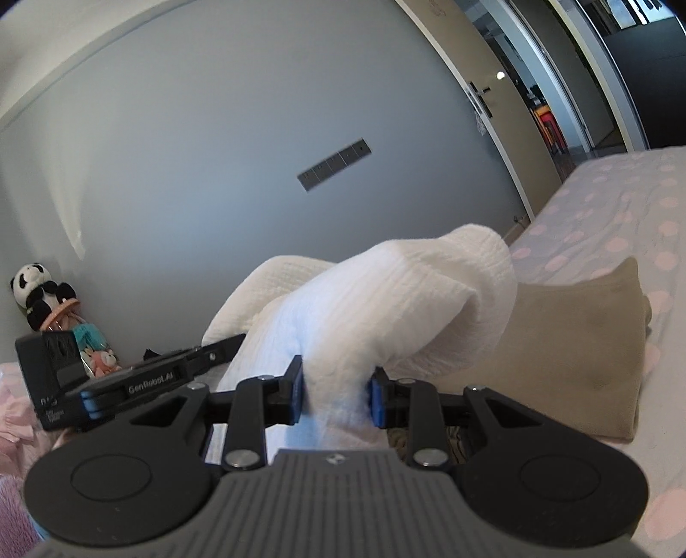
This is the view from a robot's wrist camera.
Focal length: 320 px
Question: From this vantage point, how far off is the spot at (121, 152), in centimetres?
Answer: 113.8 cm

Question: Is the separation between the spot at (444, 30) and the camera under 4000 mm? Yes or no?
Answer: yes

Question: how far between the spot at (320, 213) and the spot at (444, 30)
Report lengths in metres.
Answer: 1.543 m

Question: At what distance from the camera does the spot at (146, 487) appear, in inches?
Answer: 1.7 in

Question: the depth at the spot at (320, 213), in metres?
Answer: 1.505 m

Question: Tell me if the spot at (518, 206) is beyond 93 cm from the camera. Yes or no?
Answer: yes

